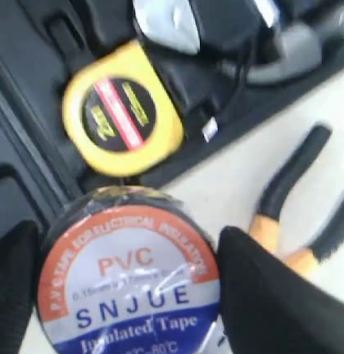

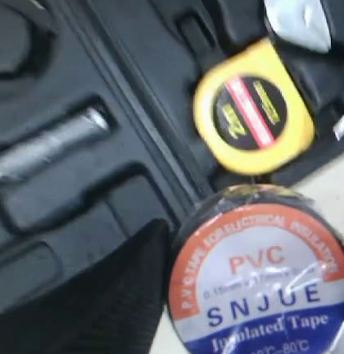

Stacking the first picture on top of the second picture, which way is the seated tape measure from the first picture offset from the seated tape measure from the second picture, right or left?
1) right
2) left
2)
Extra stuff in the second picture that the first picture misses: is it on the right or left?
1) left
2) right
1)
